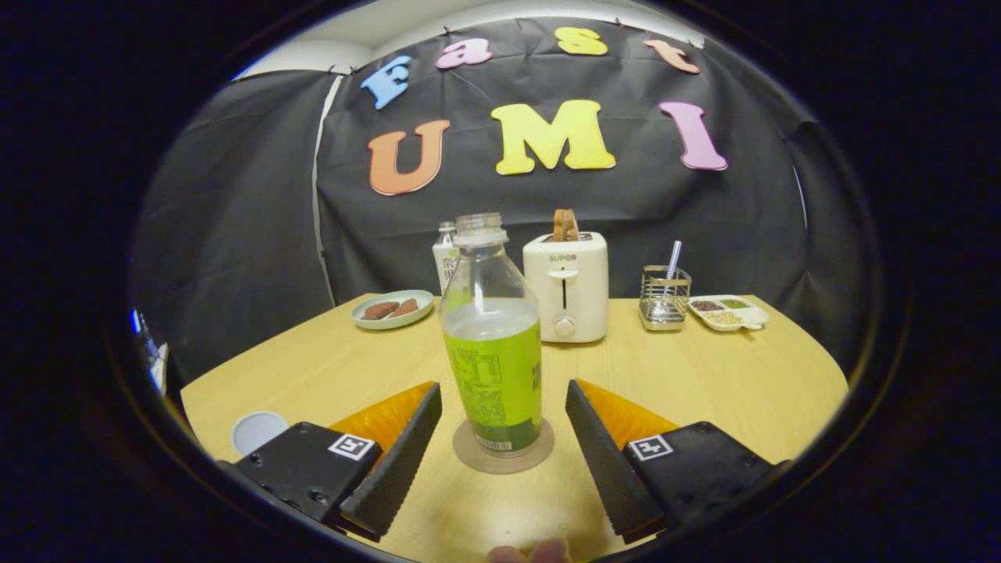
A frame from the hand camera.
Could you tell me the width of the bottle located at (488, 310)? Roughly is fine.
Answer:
Roughly 58 millimeters.
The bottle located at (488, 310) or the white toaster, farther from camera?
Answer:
The white toaster is more distant.
